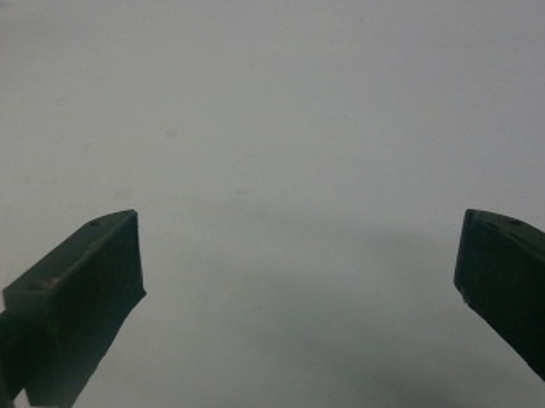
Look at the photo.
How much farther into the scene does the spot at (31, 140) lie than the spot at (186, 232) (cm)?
~5.6cm
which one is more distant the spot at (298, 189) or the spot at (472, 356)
the spot at (298, 189)
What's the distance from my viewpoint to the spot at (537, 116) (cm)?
~16.9cm
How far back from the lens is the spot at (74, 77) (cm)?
~25.2cm
